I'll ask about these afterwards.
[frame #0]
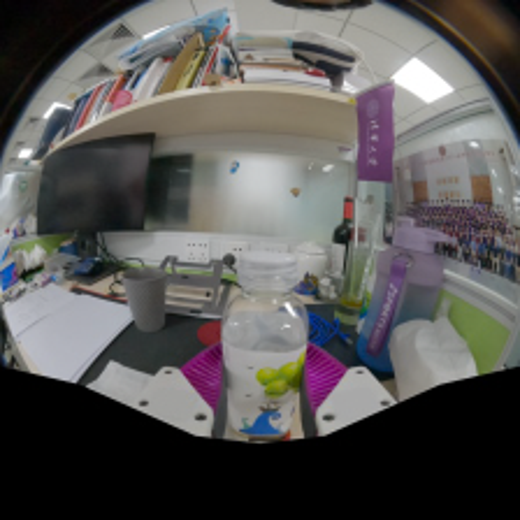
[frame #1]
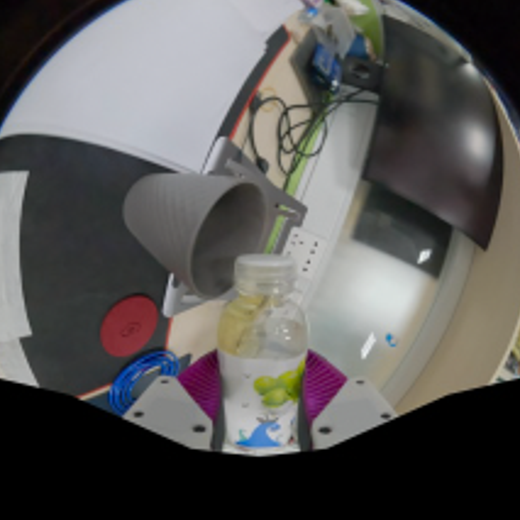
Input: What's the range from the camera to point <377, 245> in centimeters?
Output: The distance between the camera and point <377, 245> comes out to 39.4 centimetres.
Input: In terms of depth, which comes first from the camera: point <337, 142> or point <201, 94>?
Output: Between point <201, 94> and point <337, 142>, the nearer to the camera turns out to be point <201, 94>.
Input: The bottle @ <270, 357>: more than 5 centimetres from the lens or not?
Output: yes
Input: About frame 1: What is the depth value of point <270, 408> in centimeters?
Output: Point <270, 408> sits 10.1 centimetres from the camera.
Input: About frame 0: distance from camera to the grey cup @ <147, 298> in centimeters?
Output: Seen from the camera, the grey cup @ <147, 298> lies at a depth of 28.3 centimetres.
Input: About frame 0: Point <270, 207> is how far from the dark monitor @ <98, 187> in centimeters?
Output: Between the dark monitor @ <98, 187> and point <270, 207>, the distance is 58.4 centimetres.
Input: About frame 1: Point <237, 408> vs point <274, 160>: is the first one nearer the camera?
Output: yes
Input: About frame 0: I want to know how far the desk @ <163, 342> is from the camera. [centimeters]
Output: Measured from the camera, the desk @ <163, 342> is 28.5 centimetres away.
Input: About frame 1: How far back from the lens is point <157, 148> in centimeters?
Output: The distance between the camera and point <157, 148> comes out to 14.8 centimetres.
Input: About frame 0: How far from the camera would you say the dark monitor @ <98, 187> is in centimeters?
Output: From the lens, the dark monitor @ <98, 187> is about 46.5 centimetres away.
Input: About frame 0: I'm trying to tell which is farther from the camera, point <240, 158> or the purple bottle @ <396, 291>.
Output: Ranking point <240, 158> and the purple bottle @ <396, 291> by depth, the farther comes out as point <240, 158>.
